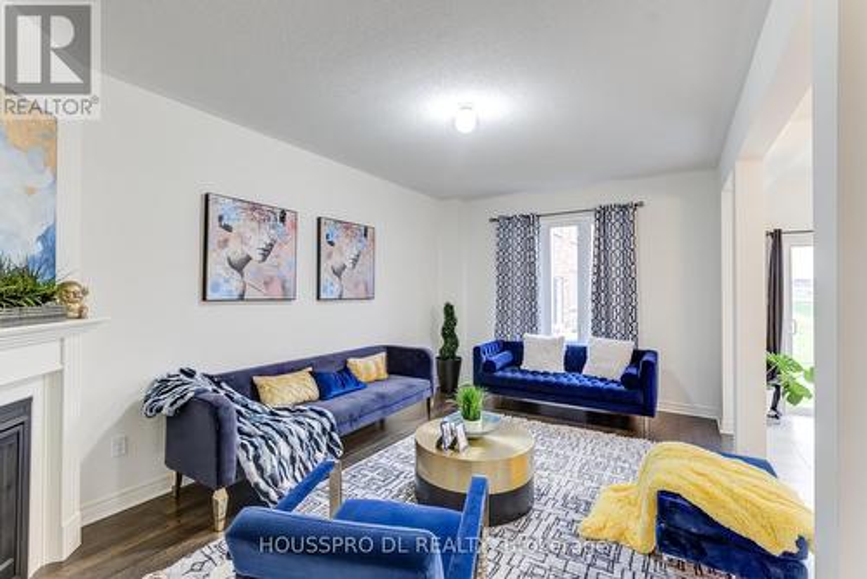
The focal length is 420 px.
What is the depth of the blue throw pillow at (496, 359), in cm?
483.2
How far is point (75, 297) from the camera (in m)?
2.14
